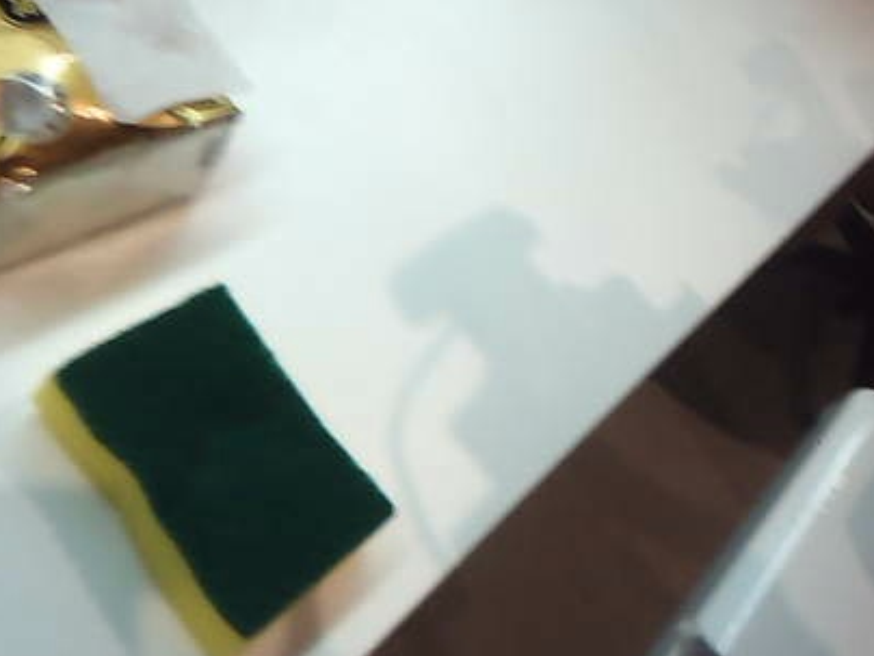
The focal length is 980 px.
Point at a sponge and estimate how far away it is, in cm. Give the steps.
Position in the image: (241, 501)
Edge pixels: (114, 339), (306, 589)
Size in pixels = √((306 - 114)² + (589 - 339)²) = 315 px
Real size ≈ 9.9 cm
Depth = focal length · real size / size in pixels = 980 · 9.9 / 315 = 30.8 cm
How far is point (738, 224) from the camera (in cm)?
57.5
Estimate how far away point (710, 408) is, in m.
1.62
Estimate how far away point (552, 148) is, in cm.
52.6
